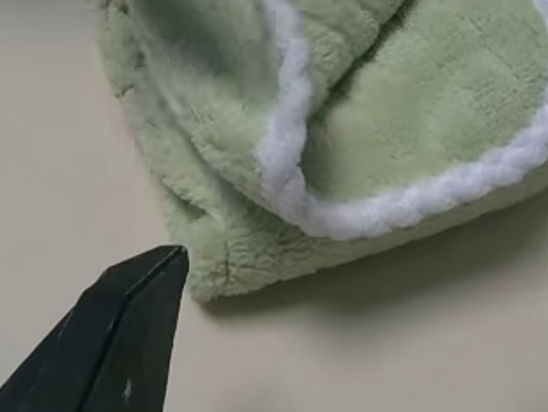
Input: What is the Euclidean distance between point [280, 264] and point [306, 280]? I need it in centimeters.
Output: 1.4 centimeters.
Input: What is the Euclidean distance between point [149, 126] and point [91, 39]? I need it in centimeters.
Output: 5.0 centimeters.
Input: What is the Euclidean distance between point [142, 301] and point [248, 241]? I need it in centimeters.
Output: 6.6 centimeters.
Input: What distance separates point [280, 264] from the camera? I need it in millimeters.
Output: 159 millimeters.
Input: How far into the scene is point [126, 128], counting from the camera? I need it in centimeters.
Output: 19.3 centimeters.
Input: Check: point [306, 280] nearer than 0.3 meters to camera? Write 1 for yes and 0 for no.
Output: 1
